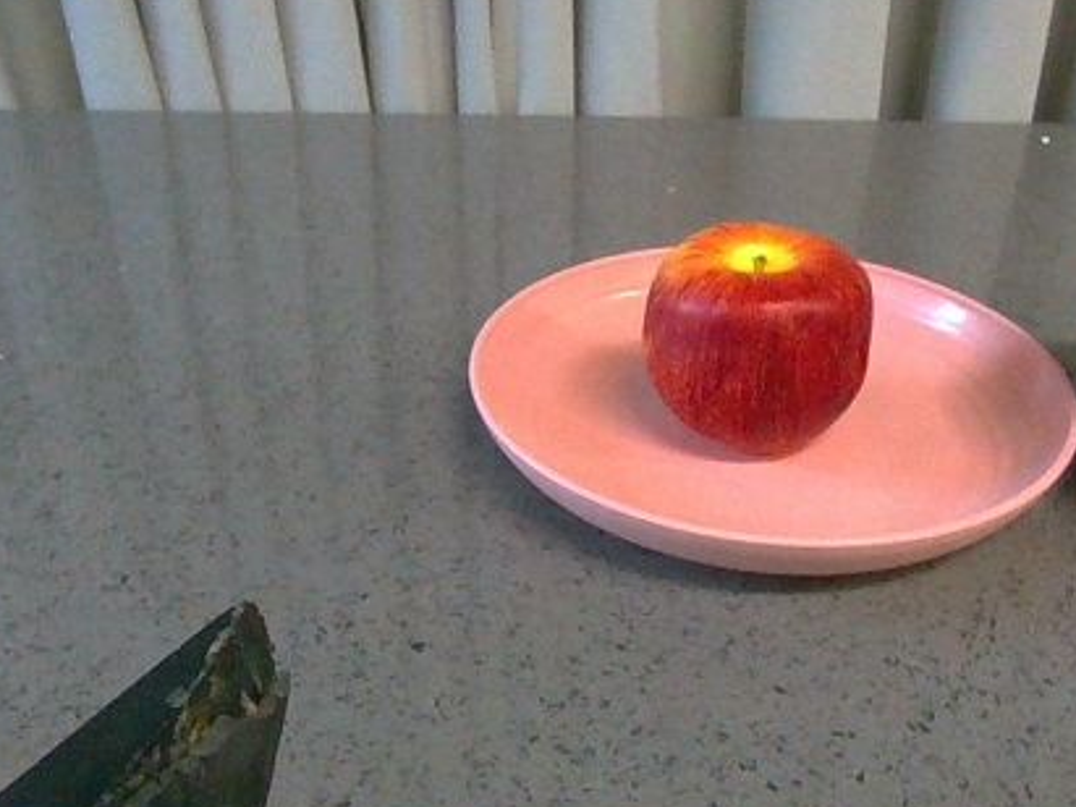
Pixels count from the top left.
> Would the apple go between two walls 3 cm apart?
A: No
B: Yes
A
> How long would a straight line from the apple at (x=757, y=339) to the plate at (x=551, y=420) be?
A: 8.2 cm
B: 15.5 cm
A
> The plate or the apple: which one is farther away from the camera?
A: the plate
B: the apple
A
